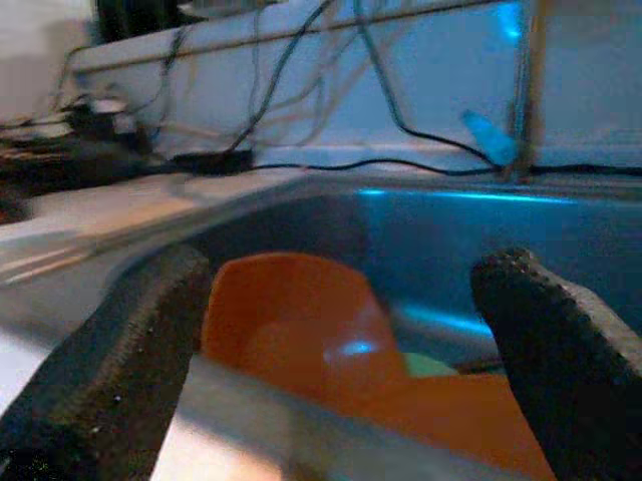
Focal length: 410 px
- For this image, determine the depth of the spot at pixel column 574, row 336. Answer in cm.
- About 6.8 centimeters.
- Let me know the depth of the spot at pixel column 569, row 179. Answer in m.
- About 0.428 meters.
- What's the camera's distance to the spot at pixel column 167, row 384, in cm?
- About 7.5 centimeters.
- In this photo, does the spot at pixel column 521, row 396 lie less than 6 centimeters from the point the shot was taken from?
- Nope.
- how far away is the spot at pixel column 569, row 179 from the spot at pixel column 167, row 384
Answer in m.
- About 0.465 meters.
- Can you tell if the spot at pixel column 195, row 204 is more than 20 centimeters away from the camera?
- Yep.
